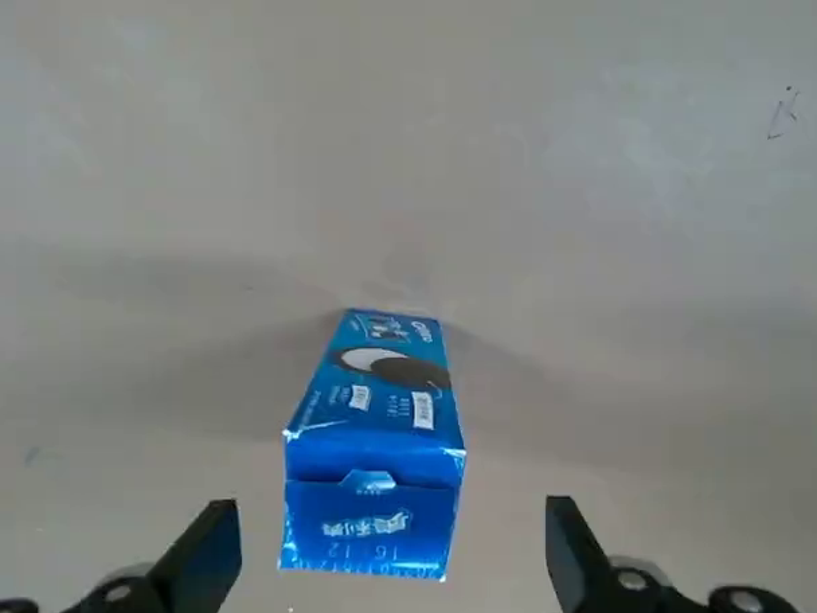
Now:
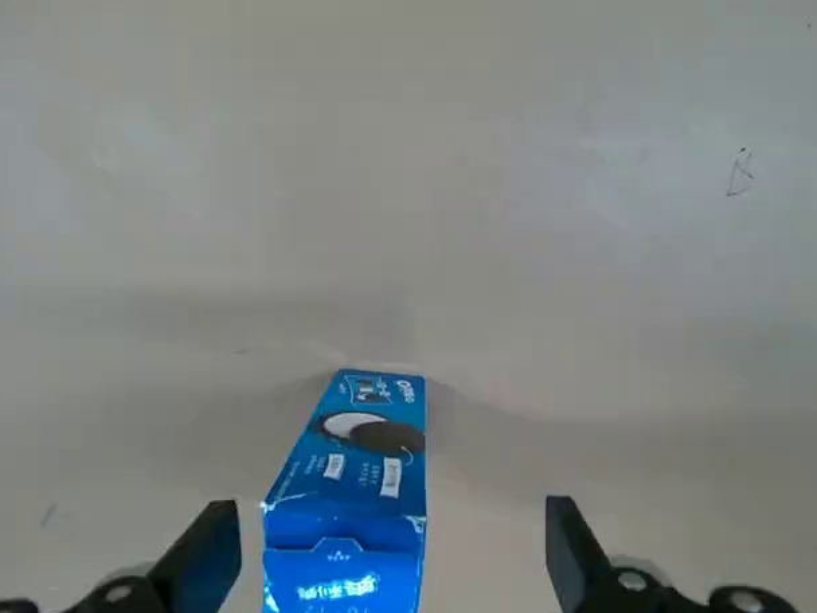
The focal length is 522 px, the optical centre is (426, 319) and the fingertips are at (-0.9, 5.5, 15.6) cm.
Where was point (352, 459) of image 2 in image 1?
[377, 391]
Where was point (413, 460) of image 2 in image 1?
[442, 395]
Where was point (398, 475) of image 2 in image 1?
[429, 408]
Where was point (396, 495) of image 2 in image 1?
[431, 427]
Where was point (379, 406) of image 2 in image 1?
[397, 344]
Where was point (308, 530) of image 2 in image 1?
[335, 461]
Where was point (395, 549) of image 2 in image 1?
[432, 483]
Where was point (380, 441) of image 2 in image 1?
[405, 375]
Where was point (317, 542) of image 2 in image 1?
[346, 475]
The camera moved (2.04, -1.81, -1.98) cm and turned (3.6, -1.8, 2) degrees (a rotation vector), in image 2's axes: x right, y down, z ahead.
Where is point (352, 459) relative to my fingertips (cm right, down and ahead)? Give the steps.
In image 1: (377, 391)
Lens distortion: small
With the camera's turn undone = (377, 391) rotated by (-3.6, 1.8, -2) degrees = (396, 426)
Disparity in x = 396 - 352 = 44 px
Pixels from centre = 396 - 426 = -30 px
Depth = (focal length × move right - pixels from centre × move ahead) / disparity = (522 × 2.04 - (-30) × (-1.98)) / 44 = (1064.88 - 59.4) / 44 = 1005.48 / 44 = 22.9 cm
Right of the camera = (x - centre x) × depth / focal length = (352 - 426) × 22.9 / 522 = -3.2 cm
Down from the camera = (y - centre y) × depth / focal length = (459 - 319) × 22.9 / 522 = 6.1 cm
From the fingertips = (right, down, depth) - fingertips = (-3.2, 6.1, 22.9) - (-0.9, 5.5, 15.6) = (-2.3, 0.6, 7.3) cm
Between the fingers? no
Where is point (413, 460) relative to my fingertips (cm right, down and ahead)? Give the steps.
In image 1: (442, 395)
Lens distortion: small
With the camera's turn undone = (442, 395) rotated by (-3.6, 1.8, -2) degrees = (462, 428)
Disparity in x = 462 - 413 = 49 px
Pixels from centre = 462 - 426 = 36 px
Depth = (focal length × move right - pixels from centre × move ahead) / disparity = (522 × 2.04 - 36 × (-1.98)) / 49 = (1064.88 - (-71.28)) / 49 = 1136.16 / 49 = 23.2 cm
Right of the camera = (x - centre x) × depth / focal length = (413 - 426) × 23.2 / 522 = -0.6 cm
Down from the camera = (y - centre y) × depth / focal length = (460 - 319) × 23.2 / 522 = 6.3 cm
From the fingertips = (right, down, depth) - fingertips = (-0.6, 6.3, 23.2) - (-0.9, 5.5, 15.6) = (0.3, 0.8, 7.6) cm
Between the fingers? no
